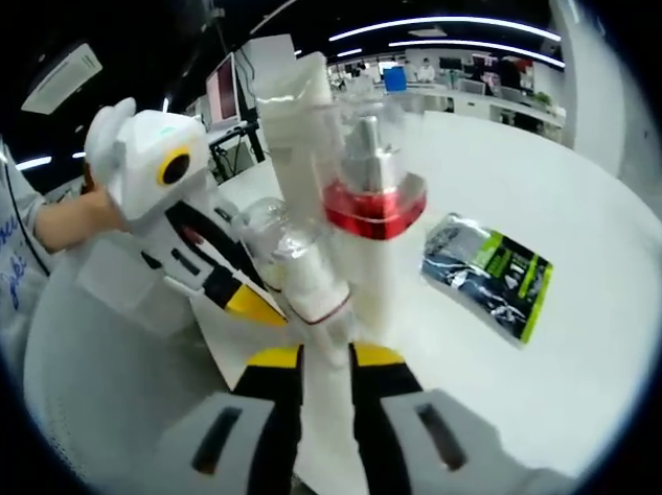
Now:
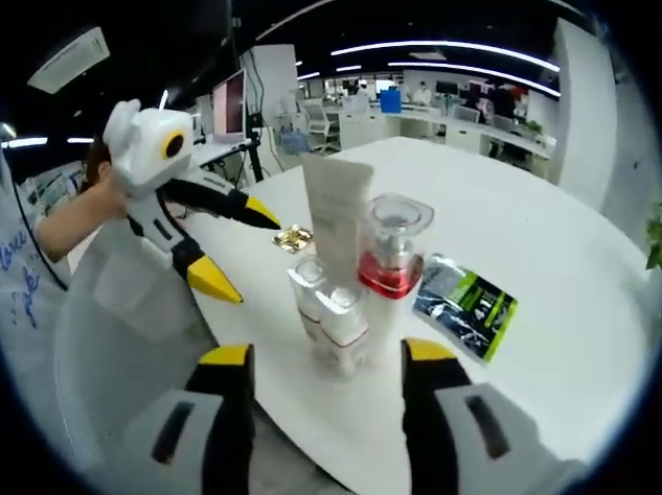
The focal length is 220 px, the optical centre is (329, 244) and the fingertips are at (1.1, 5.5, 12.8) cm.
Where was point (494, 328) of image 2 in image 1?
[529, 299]
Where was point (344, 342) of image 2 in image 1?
[313, 315]
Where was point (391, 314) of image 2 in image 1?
[383, 269]
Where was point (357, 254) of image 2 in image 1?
[318, 182]
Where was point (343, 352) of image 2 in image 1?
[318, 332]
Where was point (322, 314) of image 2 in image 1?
[279, 276]
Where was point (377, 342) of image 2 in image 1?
[373, 315]
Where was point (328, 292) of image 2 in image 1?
[278, 239]
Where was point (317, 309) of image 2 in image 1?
[273, 270]
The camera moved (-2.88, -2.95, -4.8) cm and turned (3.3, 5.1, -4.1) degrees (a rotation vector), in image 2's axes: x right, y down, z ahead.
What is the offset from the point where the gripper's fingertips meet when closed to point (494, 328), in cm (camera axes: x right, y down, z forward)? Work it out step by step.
Match in image 1: (529, 299)
Lens distortion: too large to triangulate
Depth ≈ 19.8 cm
Right of the camera ≈ 20.2 cm
Down from the camera ≈ 10.3 cm
Offset = (right, down, depth) − fingertips = (20.2, 10.3, 19.8) − (1.1, 5.5, 12.8) = (19.1, 4.8, 7.0) cm
If I closed now, would that point be between the fingertips? no
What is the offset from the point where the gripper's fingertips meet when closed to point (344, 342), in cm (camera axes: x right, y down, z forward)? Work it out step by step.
Match in image 1: (313, 315)
Lens distortion: small
Corrected for the turn = (313, 315) rotated by (-3.3, -5.1, 4.1) degrees = (287, 328)
Parallax in x = 287 − 344 = -57 px
Pixels from centre = 287 − 329 = -42 px
Depth = (focal length × move right − pixels from centre × move ahead) / parallax = (220 × (-2.88) − (-42) × (-4.8)) / (-57) = (-633.6 − 201.6) / (-57) = -835.2 / (-57) = 14.7 cm
Right of the camera ≈ 1.1 cm
Down from the camera ≈ 7.0 cm
Offset = (right, down, depth) − fingertips = (1.1, 7.0, 14.7) − (1.1, 5.5, 12.8) = (0.0, 1.5, 1.9) cm
If I closed now, would that point be between the fingertips? no
